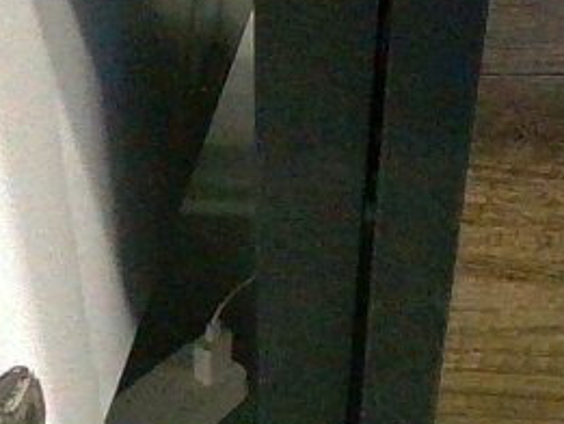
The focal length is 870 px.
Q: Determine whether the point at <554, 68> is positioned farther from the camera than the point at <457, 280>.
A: no
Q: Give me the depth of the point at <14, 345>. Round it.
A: It's 28 centimeters away.
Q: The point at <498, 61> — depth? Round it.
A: The point at <498, 61> sits about 26 centimeters away.
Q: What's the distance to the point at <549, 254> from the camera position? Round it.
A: About 29 centimeters from the camera.
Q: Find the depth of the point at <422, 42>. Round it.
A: It's about 24 centimeters away.
